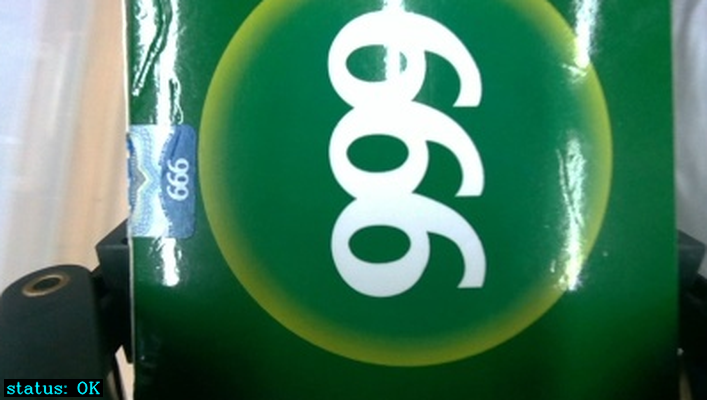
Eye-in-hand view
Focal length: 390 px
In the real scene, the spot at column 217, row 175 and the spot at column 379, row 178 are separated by 1 in, point to point.
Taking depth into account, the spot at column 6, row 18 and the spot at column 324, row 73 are 16 in apart.
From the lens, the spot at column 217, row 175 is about 3 in away.
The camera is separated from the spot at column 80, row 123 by 12 in.
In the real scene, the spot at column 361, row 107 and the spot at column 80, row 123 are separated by 13 in, point to point.
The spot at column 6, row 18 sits 13 in from the camera.
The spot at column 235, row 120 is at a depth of 3 in.
